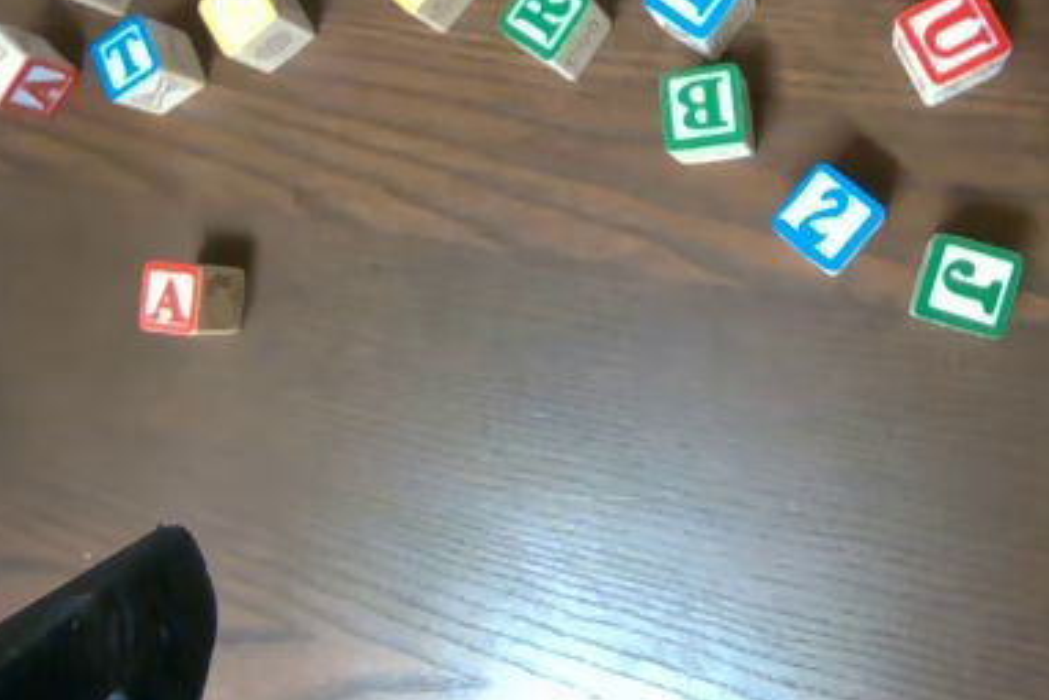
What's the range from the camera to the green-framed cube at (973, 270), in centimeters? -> Close to 30.2 cm.
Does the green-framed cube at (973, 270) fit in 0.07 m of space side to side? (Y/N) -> Y.
